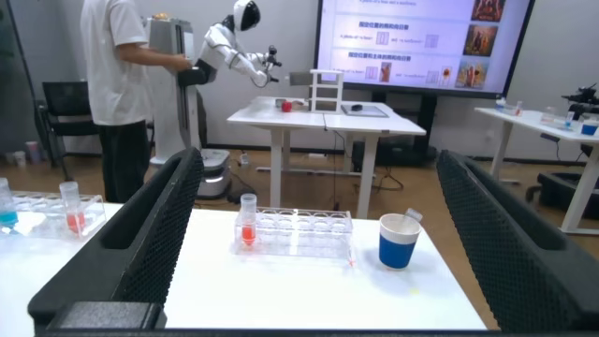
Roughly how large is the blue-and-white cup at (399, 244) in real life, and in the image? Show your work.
Actual size ≈ 10.5 cm
Edges: (399, 269), (401, 215)
Apparent size = √((401 − 399)² + (269 − 215)²) = 54 px
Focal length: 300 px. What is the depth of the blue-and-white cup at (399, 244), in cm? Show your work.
Depth = focal length × actual size / apparent size = 300 × 10.5 / 54 = 58.3 cm
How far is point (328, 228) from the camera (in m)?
0.63
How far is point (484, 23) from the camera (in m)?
2.81
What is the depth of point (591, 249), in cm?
195.1
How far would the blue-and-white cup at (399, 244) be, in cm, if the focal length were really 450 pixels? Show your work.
Depth = focal length × actual size / apparent size = 450 × 10.5 / 54 = 87.5 cm
